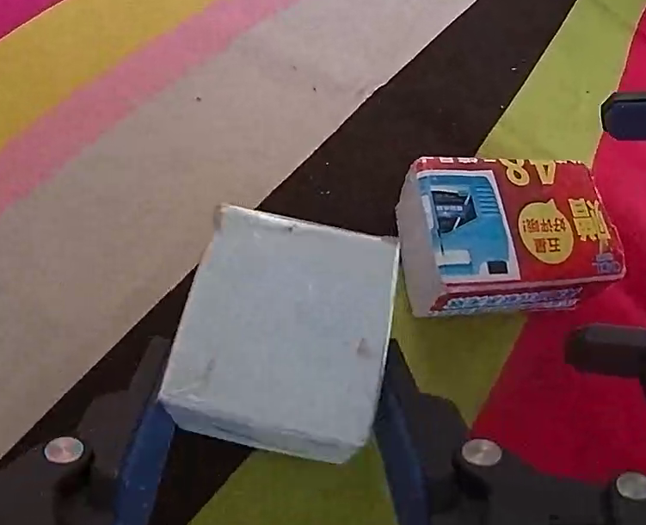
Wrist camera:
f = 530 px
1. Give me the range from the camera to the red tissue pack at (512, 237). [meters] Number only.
0.129
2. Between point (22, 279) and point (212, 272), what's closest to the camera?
point (212, 272)
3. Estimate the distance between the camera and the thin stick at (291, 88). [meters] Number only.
can't see any thin stick
